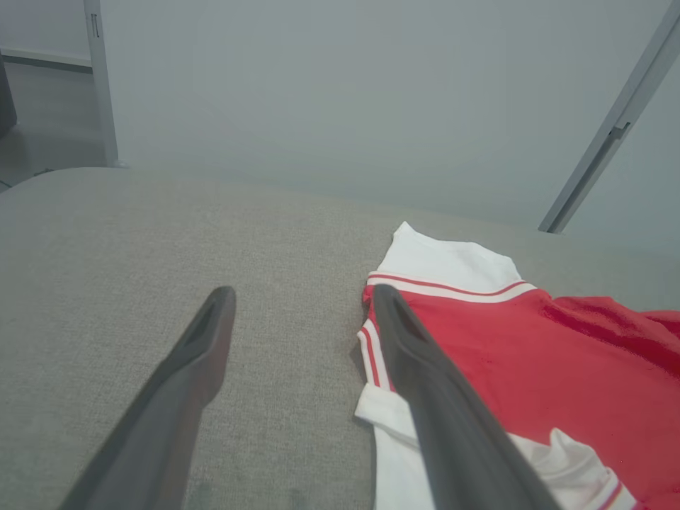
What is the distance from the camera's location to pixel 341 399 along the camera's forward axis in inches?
8.08

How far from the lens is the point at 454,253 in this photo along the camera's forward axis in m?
0.37

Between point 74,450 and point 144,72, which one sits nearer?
point 74,450

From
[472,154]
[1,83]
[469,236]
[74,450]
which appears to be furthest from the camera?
[1,83]

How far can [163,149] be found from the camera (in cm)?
68.7

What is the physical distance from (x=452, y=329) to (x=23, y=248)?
1.130 feet

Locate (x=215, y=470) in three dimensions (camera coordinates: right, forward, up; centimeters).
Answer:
(-6.1, 16.0, -10.7)

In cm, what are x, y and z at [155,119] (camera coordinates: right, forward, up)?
(-35.8, 65.2, 26.4)

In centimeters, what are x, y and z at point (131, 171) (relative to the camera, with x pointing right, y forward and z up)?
(-25.3, 40.3, 10.2)

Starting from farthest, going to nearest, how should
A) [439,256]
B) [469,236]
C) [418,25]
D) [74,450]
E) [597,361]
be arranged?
[418,25] → [469,236] → [439,256] → [597,361] → [74,450]

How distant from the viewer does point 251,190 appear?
1.378 ft

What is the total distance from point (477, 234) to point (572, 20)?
474 millimetres

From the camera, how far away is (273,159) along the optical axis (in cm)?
71.2

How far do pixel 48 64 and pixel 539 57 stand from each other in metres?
2.91

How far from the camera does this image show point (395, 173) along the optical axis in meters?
0.75

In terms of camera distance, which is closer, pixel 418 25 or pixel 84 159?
pixel 418 25

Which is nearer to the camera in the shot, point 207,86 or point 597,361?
point 597,361

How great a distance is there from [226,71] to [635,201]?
92.8 centimetres

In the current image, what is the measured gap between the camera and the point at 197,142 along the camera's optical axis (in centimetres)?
68.1

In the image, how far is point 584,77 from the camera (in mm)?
674

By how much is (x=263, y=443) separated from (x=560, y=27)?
30.94 inches

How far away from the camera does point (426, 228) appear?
0.42 m

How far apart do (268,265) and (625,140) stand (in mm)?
829
